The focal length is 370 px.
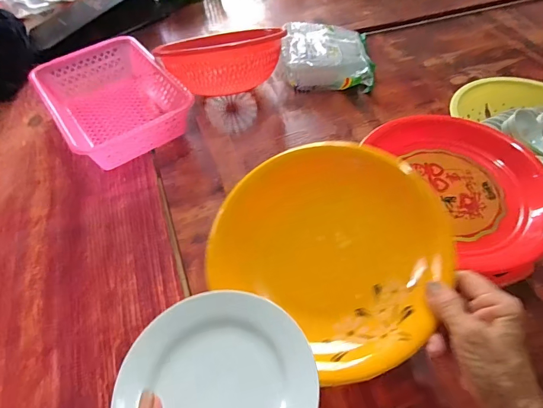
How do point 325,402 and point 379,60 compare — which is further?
point 379,60

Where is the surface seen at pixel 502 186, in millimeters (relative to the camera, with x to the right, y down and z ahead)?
(316, -24, 502)

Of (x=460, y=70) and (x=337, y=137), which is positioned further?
(x=460, y=70)

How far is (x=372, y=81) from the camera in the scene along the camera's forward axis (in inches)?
30.00

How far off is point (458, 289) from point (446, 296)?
2.2 centimetres

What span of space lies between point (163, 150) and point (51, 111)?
0.636 ft

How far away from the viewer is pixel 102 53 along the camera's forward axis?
0.769m

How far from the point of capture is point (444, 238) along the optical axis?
352mm

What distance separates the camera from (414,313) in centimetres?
34.1

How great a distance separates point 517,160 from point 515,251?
5.99 inches

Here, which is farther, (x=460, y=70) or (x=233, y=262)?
(x=460, y=70)

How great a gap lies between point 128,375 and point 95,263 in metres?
0.295

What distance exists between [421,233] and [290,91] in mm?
530

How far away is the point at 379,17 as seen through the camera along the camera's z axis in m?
0.936

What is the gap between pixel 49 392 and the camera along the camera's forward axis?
429 millimetres

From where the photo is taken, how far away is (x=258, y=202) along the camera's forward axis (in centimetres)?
42.1

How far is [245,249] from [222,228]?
0.116ft

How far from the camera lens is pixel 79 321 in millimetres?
481

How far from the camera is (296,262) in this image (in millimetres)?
407

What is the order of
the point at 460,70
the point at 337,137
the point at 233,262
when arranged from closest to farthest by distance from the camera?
the point at 233,262 < the point at 337,137 < the point at 460,70

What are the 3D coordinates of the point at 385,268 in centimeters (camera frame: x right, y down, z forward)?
(11.7, 6.7, 37.9)

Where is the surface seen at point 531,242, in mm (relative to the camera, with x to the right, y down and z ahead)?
(302, 44, 426)

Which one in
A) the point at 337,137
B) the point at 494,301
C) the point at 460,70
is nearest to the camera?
the point at 494,301
